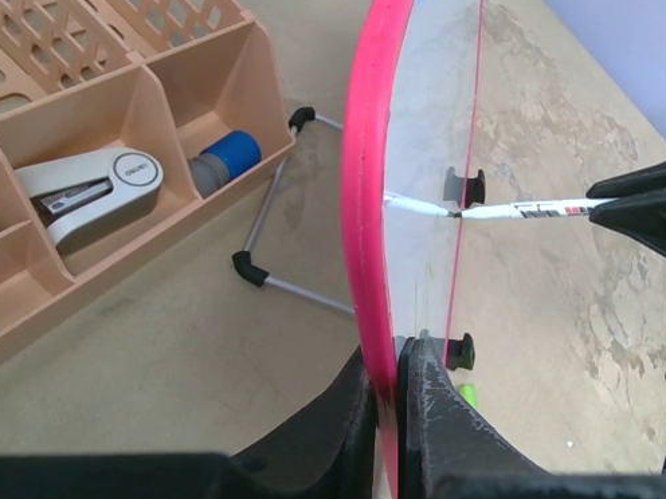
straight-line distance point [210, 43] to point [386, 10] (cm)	25.5
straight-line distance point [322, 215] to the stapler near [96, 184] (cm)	15.8
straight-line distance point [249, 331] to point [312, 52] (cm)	25.4
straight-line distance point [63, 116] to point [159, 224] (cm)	6.6
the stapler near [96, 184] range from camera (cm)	30.2
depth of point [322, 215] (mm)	418
